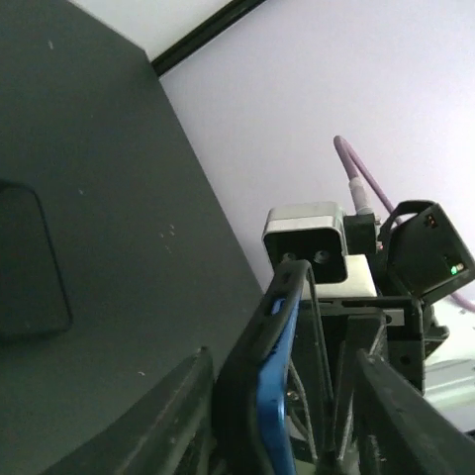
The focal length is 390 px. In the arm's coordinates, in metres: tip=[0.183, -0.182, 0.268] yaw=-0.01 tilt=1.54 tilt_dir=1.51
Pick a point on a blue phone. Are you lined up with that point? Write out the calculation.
Blue phone: pixel (272, 376)
Going straight down, the gripper lands at: (283, 374)
Error right in the picture: about -0.005 m
Error up in the picture: about -0.004 m
Picture right, in the arm's axes = (cos(yaw), sin(yaw)) = (cos(-0.01), sin(-0.01)) = (1.000, -0.010)
Picture up, in the arm's axes = (-sin(yaw), cos(yaw)) = (0.010, 1.000)
Move = error right * picture right + error up * picture up = -0.005 * (1.000, -0.010) + (-0.004) * (0.010, 1.000) = (-0.005, -0.004) m
New position = tip + move = (0.183, -0.182) + (-0.005, -0.004) = (0.178, -0.186) m
Length of the move = sqrt((-0.005)^2 + (-0.004)^2) = 0.006 m
Lined up (within 0.02 m)? 0.006 < 0.02, so yes
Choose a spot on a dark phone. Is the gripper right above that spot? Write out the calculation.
Dark phone: pixel (17, 299)
Going straight down, the gripper lands at: (283, 374)
Error right in the picture: about -0.016 m
Error up in the picture: about 0.180 m
Picture right, in the arm's axes = (cos(yaw), sin(yaw)) = (cos(-0.01), sin(-0.01)) = (1.000, -0.010)
Picture up, in the arm's axes = (-sin(yaw), cos(yaw)) = (0.010, 1.000)
Move = error right * picture right + error up * picture up = -0.016 * (1.000, -0.010) + 0.180 * (0.010, 1.000) = (-0.014, 0.180) m
New position = tip + move = (0.183, -0.182) + (-0.014, 0.180) = (0.169, -0.002) m
Length of the move = sqrt((-0.014)^2 + 0.180^2) = 0.181 m
Lined up (within 0.02 m)? 0.181 >= 0.02, so no
